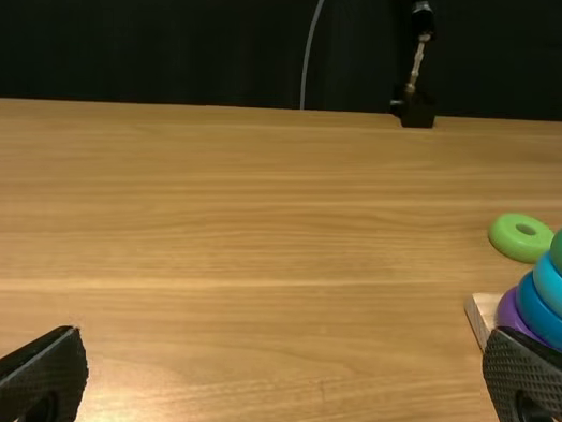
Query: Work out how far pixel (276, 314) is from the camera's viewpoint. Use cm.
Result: approximately 29.5 cm
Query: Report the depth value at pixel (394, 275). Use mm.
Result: approximately 337 mm
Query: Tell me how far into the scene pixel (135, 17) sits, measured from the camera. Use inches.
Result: approximately 23.2 in
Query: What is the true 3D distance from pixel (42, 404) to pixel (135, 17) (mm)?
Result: approximately 628 mm
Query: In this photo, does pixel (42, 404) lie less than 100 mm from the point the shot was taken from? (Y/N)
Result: Y
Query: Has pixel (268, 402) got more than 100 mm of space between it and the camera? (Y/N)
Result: Y
